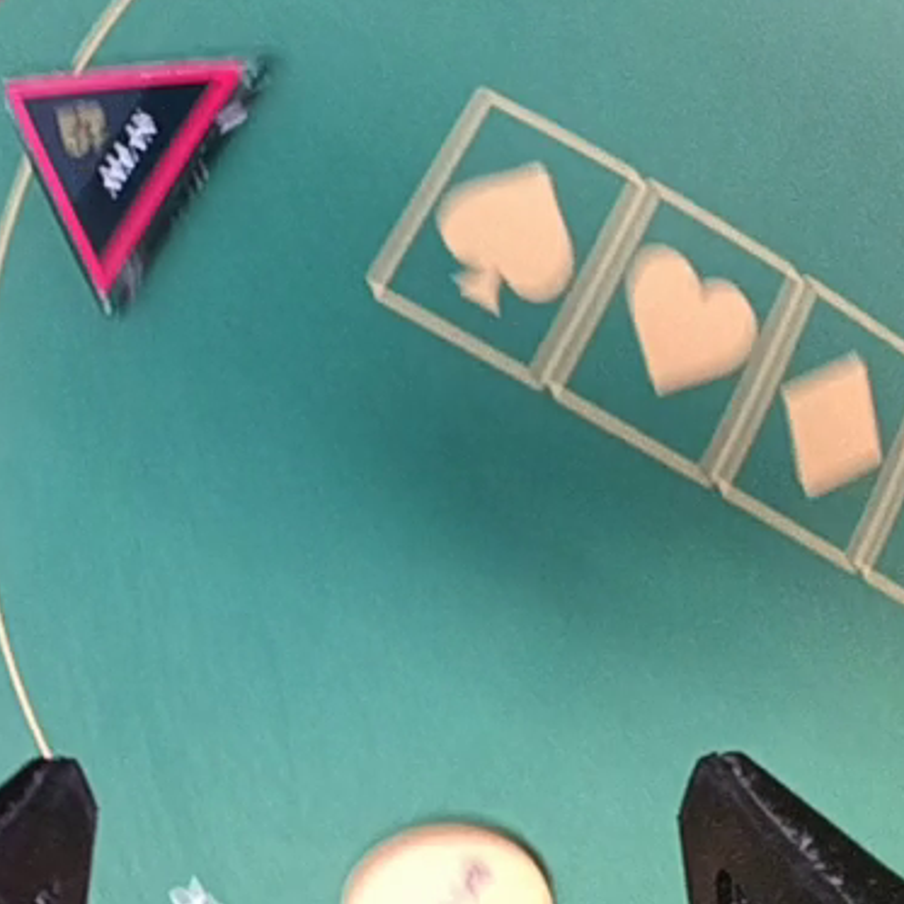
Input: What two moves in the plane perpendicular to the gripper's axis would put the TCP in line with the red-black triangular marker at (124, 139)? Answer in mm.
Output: To line the gripper up with the red-black triangular marker at (124, 139) in its own frame, it should move 59 mm to the left and 65 mm up.
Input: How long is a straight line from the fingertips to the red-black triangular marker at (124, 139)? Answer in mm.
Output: The red-black triangular marker at (124, 139) is 150 mm away.
